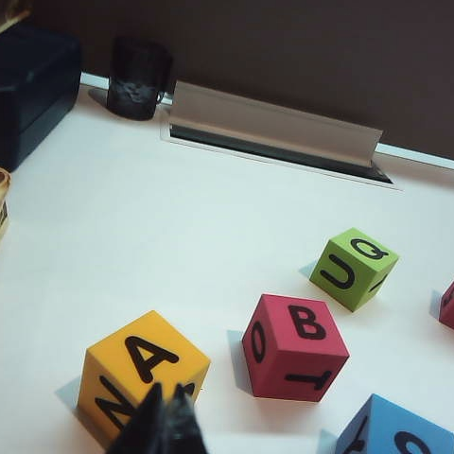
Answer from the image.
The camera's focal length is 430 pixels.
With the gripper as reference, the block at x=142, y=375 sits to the left.
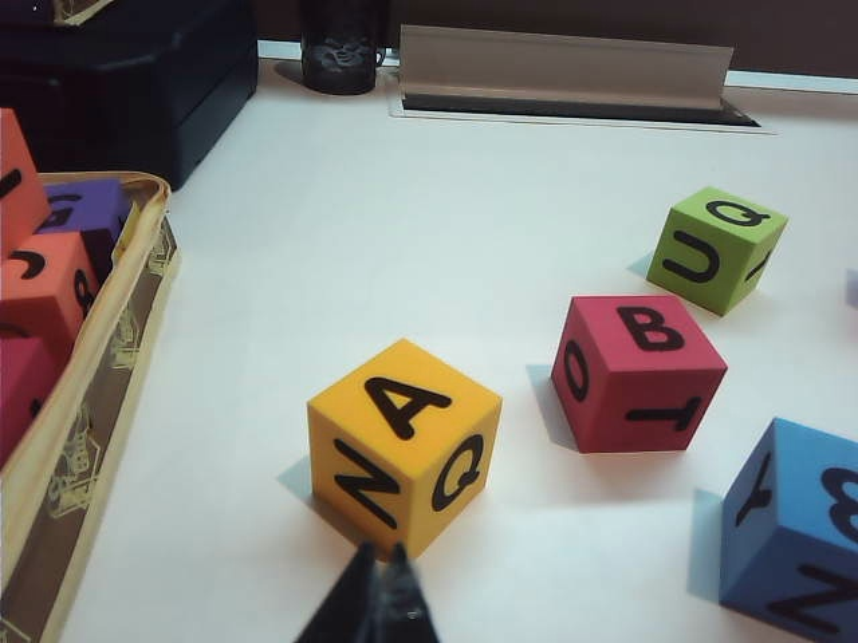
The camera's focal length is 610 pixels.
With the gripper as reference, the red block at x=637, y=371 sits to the right.
